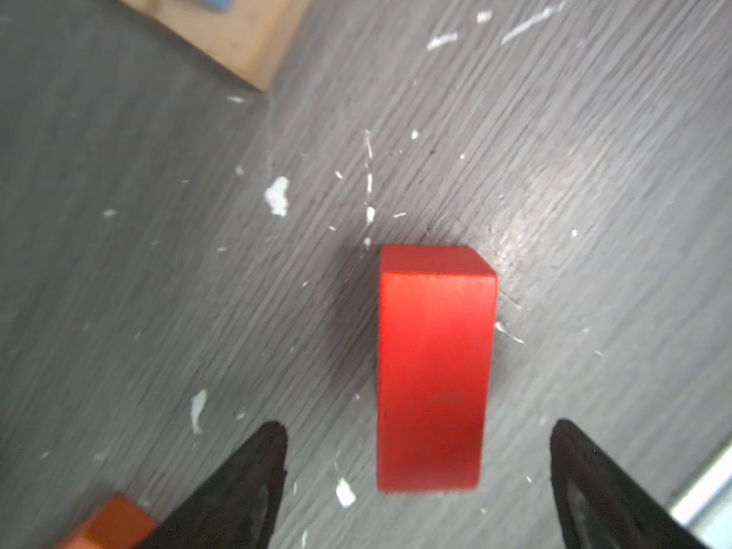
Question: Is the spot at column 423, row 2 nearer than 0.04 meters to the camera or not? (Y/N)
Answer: N.

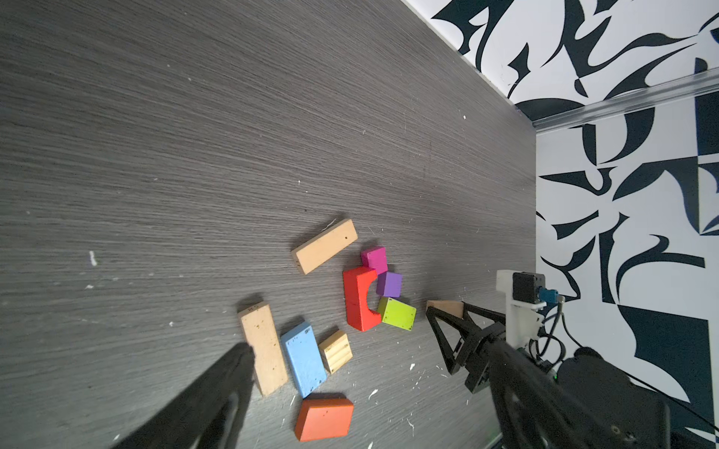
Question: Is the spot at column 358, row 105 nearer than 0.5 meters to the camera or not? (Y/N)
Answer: Y.

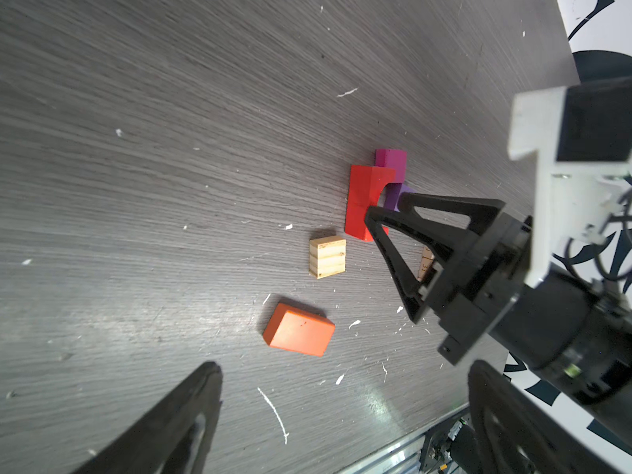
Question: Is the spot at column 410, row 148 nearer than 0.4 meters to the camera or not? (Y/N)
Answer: Y.

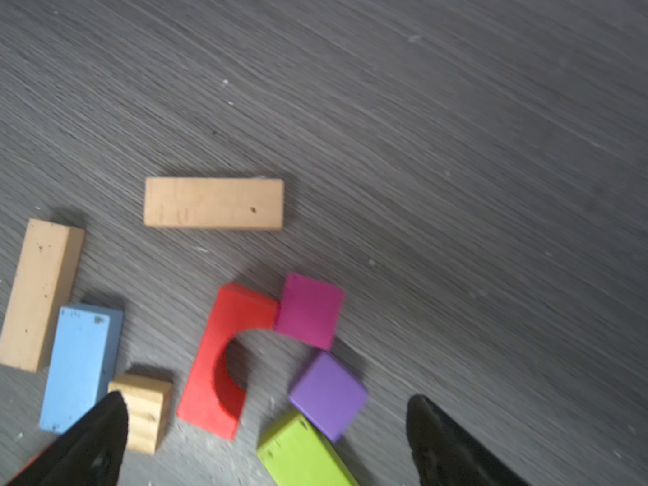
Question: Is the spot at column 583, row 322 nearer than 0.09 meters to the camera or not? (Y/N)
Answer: N.

